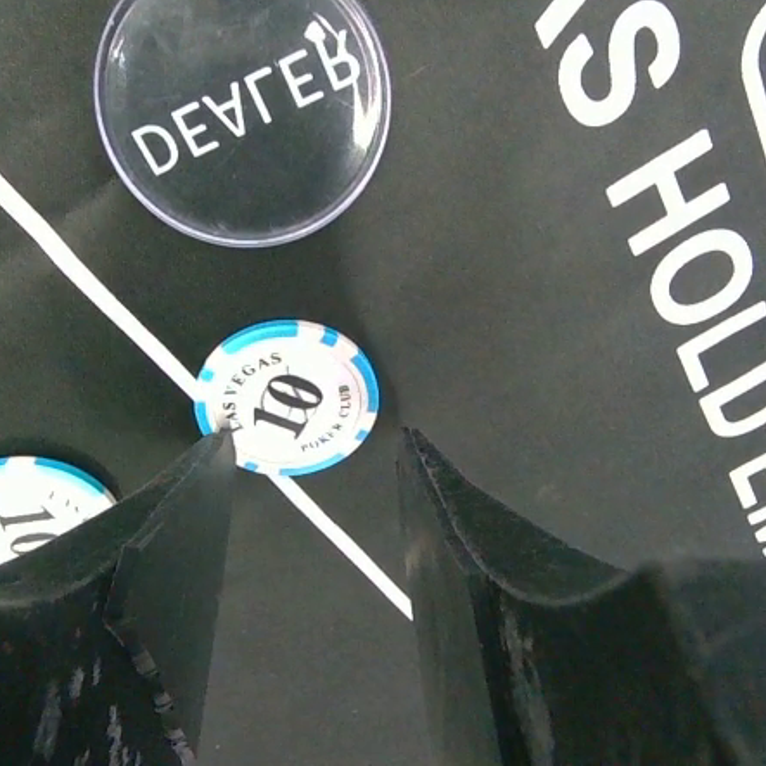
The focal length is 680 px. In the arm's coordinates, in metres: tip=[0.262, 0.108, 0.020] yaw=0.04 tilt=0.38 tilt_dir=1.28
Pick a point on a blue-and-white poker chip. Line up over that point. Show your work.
Blue-and-white poker chip: at (287, 398)
Spot straight below the gripper: (314, 432)
Offset right in the picture ≈ -0.006 m
Offset up in the picture ≈ 0.009 m
Picture right, in the arm's axes = (cos(yaw), sin(yaw)) = (cos(0.04), sin(0.04)) = (0.999, 0.040)
Picture up, in the arm's axes = (-sin(yaw), cos(yaw)) = (-0.040, 0.999)
Move = offset right * picture right + offset up * picture up = -0.006 * (0.999, 0.040) + 0.009 * (-0.040, 0.999) = (-0.006, 0.009) m
Goal = tip + move = (0.262, 0.108) + (-0.006, 0.009) = (0.256, 0.117) m
Length of the move = sqrt((-0.006)^2 + 0.009^2) = 0.011 m
Already lined up (within 0.02 m)? 0.011 < 0.02, so yes
